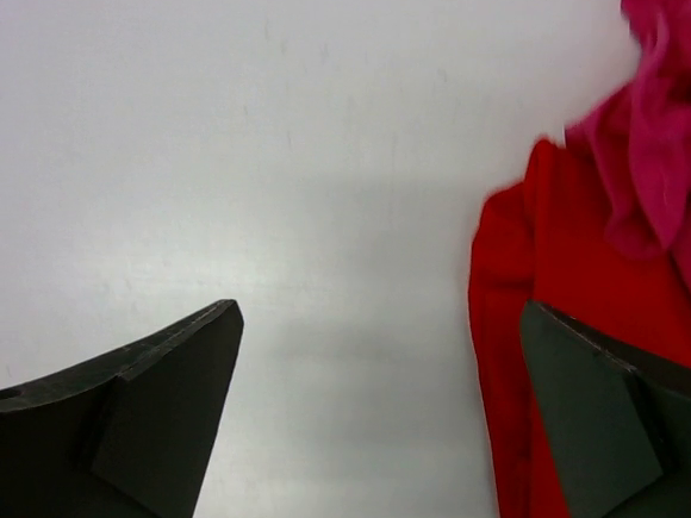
What's the distance between the gripper's fingertips and the red t-shirt at (x=608, y=261)? In cm, please. Reply in plain English.
Distance from the fingertips to the red t-shirt at (x=608, y=261): 12.8 centimeters.
